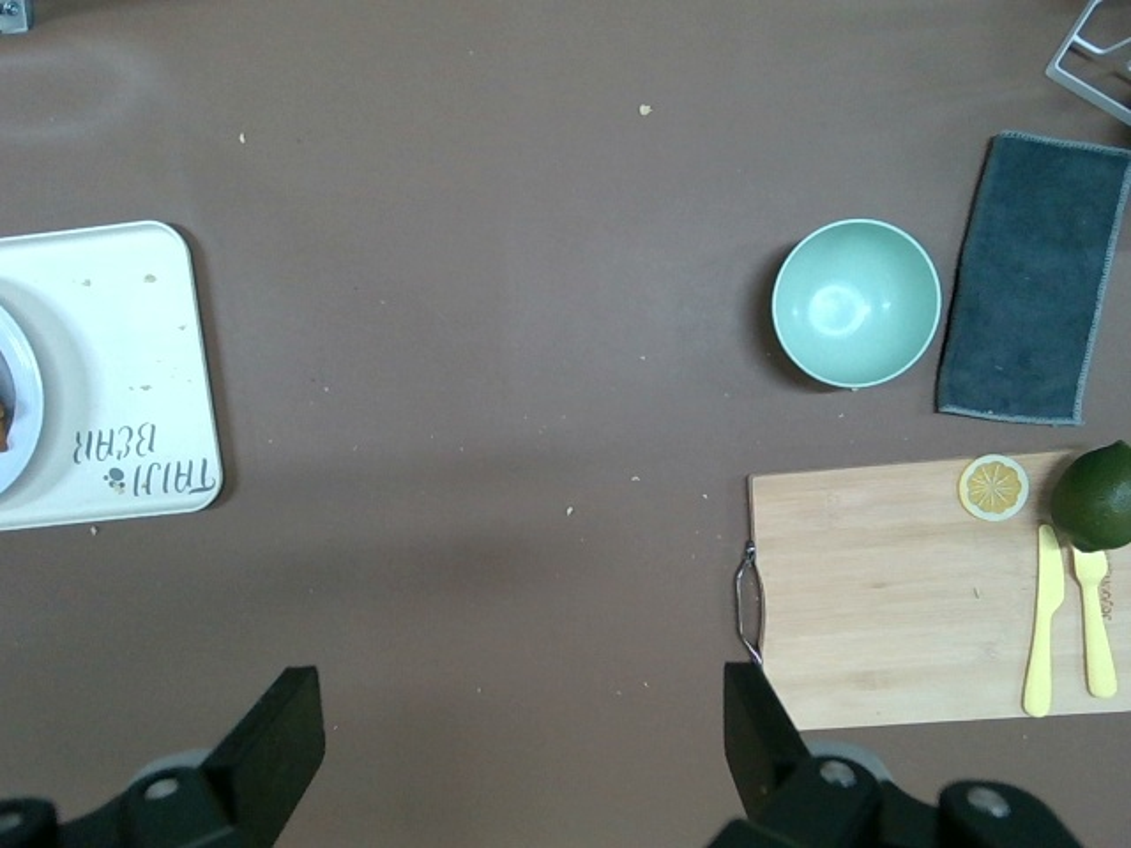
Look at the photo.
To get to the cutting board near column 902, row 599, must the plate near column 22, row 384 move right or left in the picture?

right

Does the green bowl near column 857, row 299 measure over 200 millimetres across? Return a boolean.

false

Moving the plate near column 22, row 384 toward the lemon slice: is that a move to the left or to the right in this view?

right

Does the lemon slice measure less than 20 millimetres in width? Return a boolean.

false

